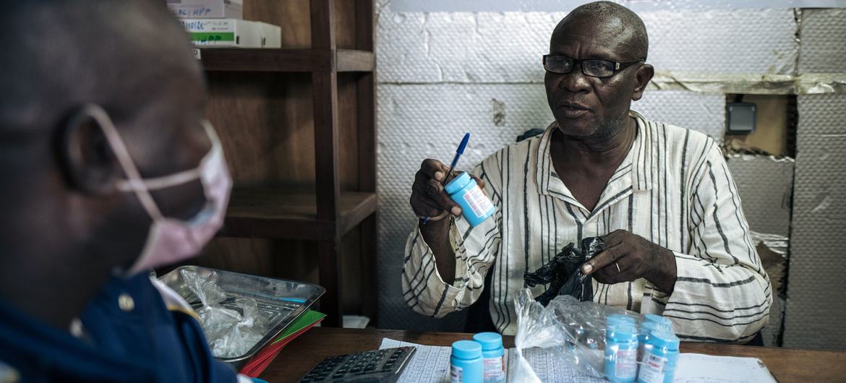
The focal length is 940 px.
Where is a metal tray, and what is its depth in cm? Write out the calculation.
Location: (255, 288)
Opposite edges: (159, 278), (306, 310)
Apparent size = sqrt((306 - 159)**2 + (310 - 278)**2) = 150 px
Actual size ~ 19.7 cm
Depth = focal length * actual size / apparent size = 940 * 19.7 / 150 = 123.5 cm
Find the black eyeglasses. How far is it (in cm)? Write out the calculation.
Location: (586, 65)
Opposite edges: (543, 63), (646, 60)
Apparent size = sqrt((646 - 543)**2 + (63 - 60)**2) = 103 px
Actual size ~ 14.3 cm
Depth = focal length * actual size / apparent size = 940 * 14.3 / 103 = 130.5 cm
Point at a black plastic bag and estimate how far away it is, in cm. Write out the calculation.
Location: (567, 272)
Opposite edges: (535, 298), (604, 243)
Apparent size = sqrt((604 - 535)**2 + (298 - 243)**2) = 88 px
Actual size ~ 11.8 cm
Depth = focal length * actual size / apparent size = 940 * 11.8 / 88 = 126.0 cm
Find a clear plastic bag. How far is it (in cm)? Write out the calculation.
Location: (224, 319)
Opposite edges: (186, 269), (250, 347)
Apparent size = sqrt((250 - 186)**2 + (347 - 269)**2) = 101 px
Actual size ~ 12.3 cm
Depth = focal length * actual size / apparent size = 940 * 12.3 / 101 = 114.5 cm
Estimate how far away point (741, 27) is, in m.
1.52
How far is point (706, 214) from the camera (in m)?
1.31
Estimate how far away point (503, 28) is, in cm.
157.4
